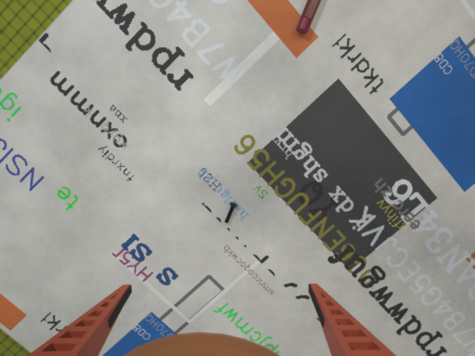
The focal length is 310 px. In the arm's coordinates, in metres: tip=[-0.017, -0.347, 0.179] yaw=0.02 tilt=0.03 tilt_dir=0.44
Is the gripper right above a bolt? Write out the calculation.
Bolt: pixel (230, 211)
Spot straight below the gripper: (224, 204)
Offset right in the image ≈ 0.007 m
Offset up in the image ≈ -0.006 m
Image right, in the arm's axes = (cos(yaw), sin(yaw)) = (cos(0.02), sin(0.02)) = (1.000, 0.020)
Image up, in the arm's axes = (-sin(yaw), cos(yaw)) = (-0.020, 1.000)
Move = offset right * image right + offset up * image up = 0.007 * (1.000, 0.020) + (-0.006) * (-0.020, 1.000) = (0.007, -0.006) m
Target = tip + move = (-0.017, -0.347) + (0.007, -0.006) = (-0.010, -0.353) m
Length of the move = sqrt(0.007^2 + (-0.006)^2) = 0.009 m
Lined up (within 0.02 m)? 0.009 < 0.02, so yes
